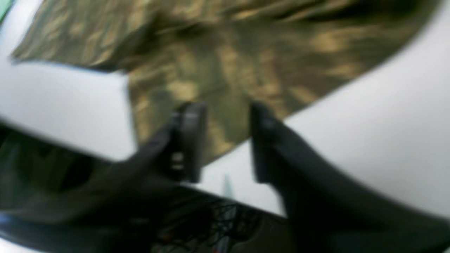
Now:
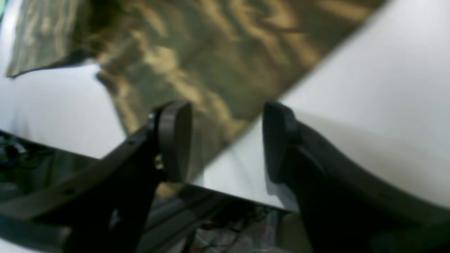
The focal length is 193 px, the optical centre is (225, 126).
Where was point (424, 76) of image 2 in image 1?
[327, 137]
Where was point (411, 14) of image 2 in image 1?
[324, 106]
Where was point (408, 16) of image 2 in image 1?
[323, 107]
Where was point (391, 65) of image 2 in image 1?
[313, 129]
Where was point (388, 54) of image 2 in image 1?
[312, 123]
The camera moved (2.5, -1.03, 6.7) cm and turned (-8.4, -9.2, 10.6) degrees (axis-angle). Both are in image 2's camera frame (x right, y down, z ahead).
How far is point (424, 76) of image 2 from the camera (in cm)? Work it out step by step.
In image 1: (327, 137)
Lens distortion: too large to triangulate
Depth ≈ 8.3 cm
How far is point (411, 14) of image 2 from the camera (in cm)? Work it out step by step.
In image 1: (324, 106)
Lens distortion: small
Without the rotation = (324, 106) rotated by (8.4, 9.2, -10.6) degrees = (362, 49)
Parallax in x = 362 - 411 = -49 px
Pixels from centre = 362 - 225 = 137 px
Depth = (focal length × move right - pixels from centre × move ahead) / parallax = (193 × 2.5 - 137 × 6.7) / (-49) = (482.5 - 917.9) / (-49) = -435.4 / (-49) = 8.9 cm
